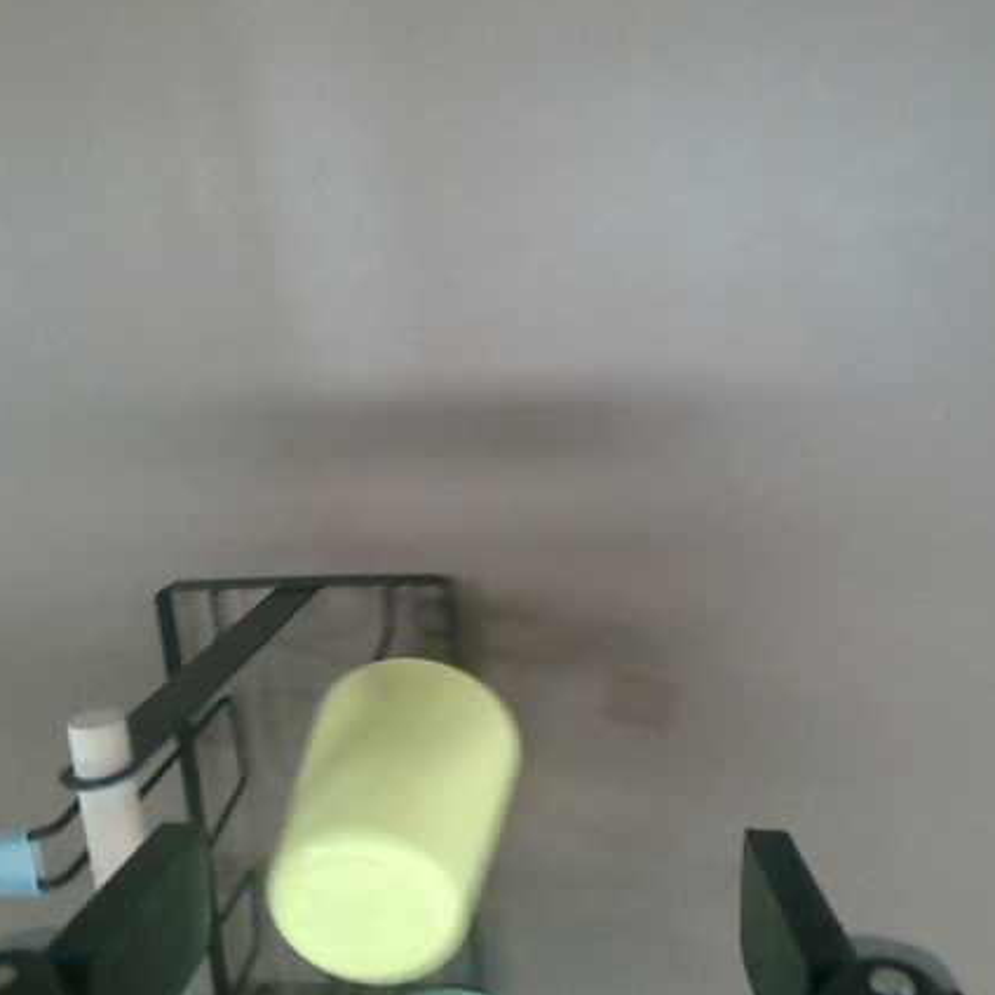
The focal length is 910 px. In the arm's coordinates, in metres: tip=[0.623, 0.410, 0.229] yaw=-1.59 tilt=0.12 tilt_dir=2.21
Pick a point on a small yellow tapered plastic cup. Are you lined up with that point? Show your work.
Small yellow tapered plastic cup: at (414, 747)
Where the gripper would land: (562, 555)
Offset right in the picture ≈ -0.040 m
Offset up in the picture ≈ -0.035 m
Picture right, in the arm's axes = (cos(yaw), sin(yaw)) = (cos(-1.59), sin(-1.59)) = (-0.019, -1.000)
Picture up, in the arm's axes = (-sin(yaw), cos(yaw)) = (1.000, -0.019)
Move = offset right * picture right + offset up * picture up = -0.040 * (-0.019, -1.000) + (-0.035) * (1.000, -0.019) = (-0.034, 0.041) m
New position = tip + move = (0.623, 0.410) + (-0.034, 0.041) = (0.589, 0.451) m
Length of the move = sqrt((-0.034)^2 + 0.041^2) = 0.053 m
Lined up (within 0.02 m)? 0.053 >= 0.02, so no
